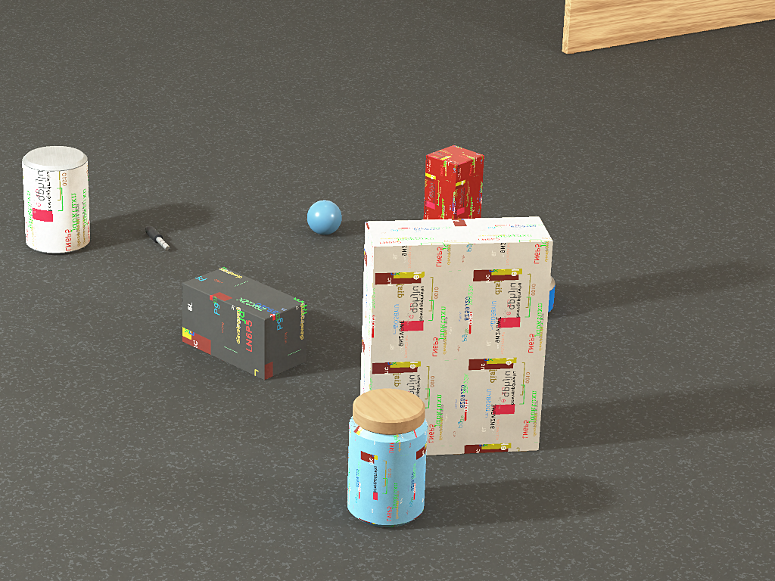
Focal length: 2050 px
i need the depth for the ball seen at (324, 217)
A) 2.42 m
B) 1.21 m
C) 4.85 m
A) 2.42 m
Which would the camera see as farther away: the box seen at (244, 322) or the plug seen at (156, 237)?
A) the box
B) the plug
B) the plug
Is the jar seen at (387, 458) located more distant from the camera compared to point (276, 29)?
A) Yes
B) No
B) No
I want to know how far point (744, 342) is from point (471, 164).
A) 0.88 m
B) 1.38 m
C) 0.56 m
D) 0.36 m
D) 0.36 m
